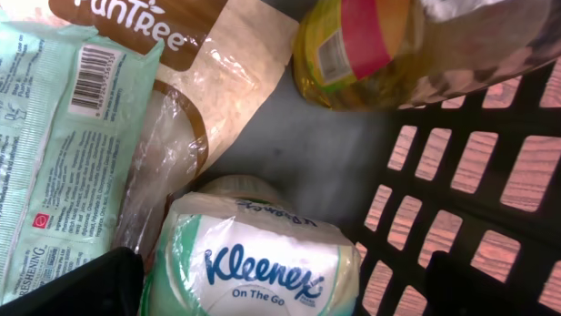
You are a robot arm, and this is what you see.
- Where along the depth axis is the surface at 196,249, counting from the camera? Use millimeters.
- Looks like 72 mm.
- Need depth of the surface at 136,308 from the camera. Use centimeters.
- Somewhere near 9.5 cm.
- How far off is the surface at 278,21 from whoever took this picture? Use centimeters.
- I'd say 17.0 cm.
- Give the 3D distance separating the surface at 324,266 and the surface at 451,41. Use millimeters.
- I get 60 mm.
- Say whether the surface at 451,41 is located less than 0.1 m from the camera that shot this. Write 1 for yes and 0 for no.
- 1
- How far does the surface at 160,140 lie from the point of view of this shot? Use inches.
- 5.5 in.
